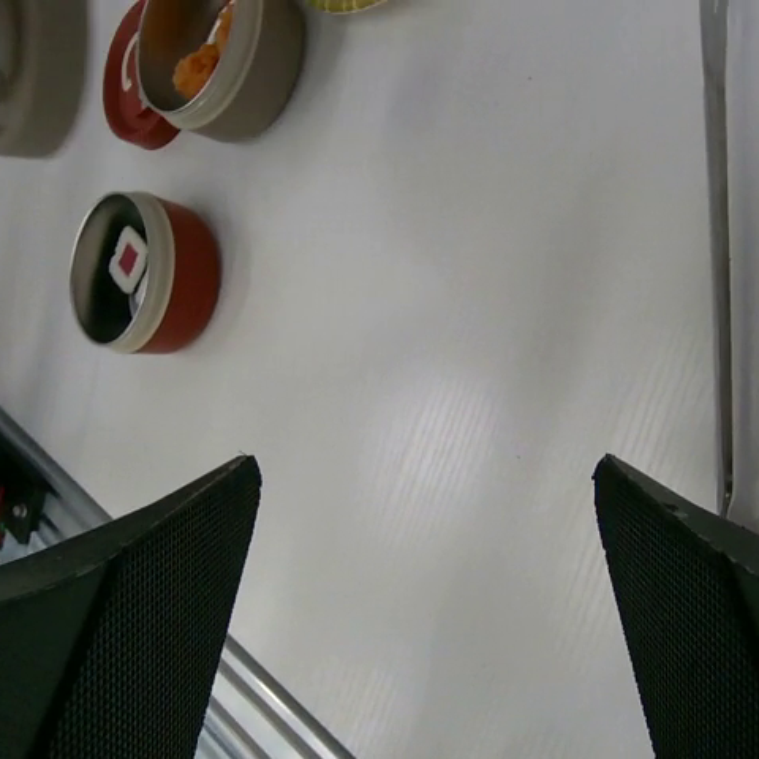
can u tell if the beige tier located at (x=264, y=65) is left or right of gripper That's left.
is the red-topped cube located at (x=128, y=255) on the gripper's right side no
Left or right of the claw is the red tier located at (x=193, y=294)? Left, as far as I can tell.
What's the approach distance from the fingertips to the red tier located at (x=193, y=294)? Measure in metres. Something like 0.243 m.
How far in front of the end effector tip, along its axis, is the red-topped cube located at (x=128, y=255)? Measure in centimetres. I'd say 28.7 cm.
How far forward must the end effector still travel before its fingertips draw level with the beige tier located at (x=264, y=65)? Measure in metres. 0.316 m forward.
